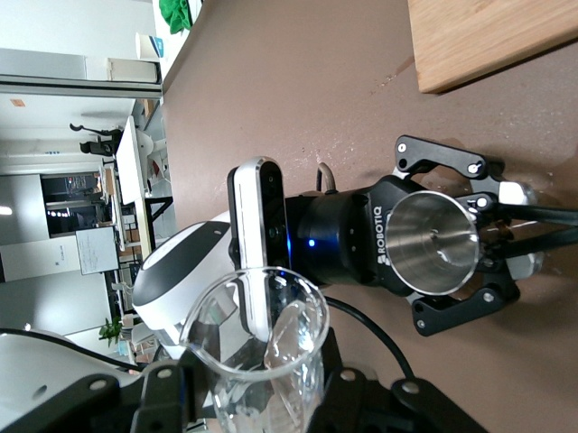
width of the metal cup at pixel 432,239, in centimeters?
4.9 cm

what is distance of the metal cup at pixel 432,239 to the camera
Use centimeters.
20.5 cm

